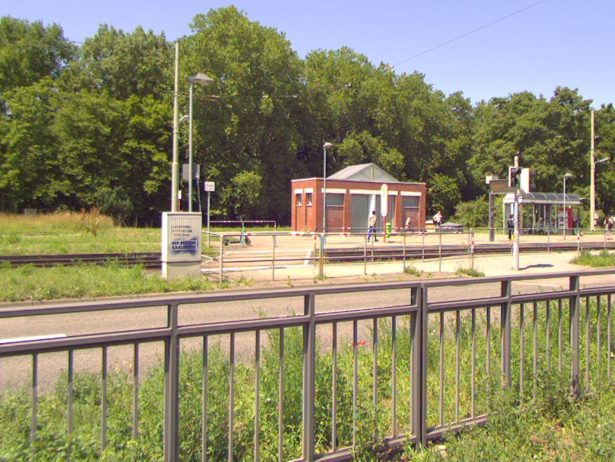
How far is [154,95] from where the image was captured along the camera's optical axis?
58.4 m

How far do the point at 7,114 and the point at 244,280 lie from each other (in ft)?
211

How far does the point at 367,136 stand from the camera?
221ft

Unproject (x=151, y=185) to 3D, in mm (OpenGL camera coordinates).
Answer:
(-13935, 3879, -49502)

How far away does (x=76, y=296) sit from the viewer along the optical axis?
32.4ft

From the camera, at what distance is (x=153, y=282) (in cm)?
1083

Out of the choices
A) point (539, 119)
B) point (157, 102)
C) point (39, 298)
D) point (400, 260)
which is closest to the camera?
point (39, 298)

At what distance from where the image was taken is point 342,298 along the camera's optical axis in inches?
408

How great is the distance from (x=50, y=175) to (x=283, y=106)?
27.3m

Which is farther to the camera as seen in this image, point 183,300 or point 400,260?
point 400,260

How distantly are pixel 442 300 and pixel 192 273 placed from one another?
5.04 metres

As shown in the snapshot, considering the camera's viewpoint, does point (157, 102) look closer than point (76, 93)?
Yes

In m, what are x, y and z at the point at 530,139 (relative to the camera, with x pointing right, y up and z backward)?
(24.71, 9.79, -60.93)

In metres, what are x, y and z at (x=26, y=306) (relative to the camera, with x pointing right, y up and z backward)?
(-4.73, -1.21, -9.41)

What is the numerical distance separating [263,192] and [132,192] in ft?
45.0

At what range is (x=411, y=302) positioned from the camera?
983 cm

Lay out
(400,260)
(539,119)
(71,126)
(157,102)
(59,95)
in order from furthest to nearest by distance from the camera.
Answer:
(539,119) > (59,95) > (157,102) > (71,126) > (400,260)

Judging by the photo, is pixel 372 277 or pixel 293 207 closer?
pixel 372 277

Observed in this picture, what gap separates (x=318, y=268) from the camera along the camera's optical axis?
13104 millimetres

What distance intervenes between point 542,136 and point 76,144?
46.7m

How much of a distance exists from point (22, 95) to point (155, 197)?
1877 centimetres

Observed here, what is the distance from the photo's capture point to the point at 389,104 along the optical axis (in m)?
68.8

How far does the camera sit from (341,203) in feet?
110
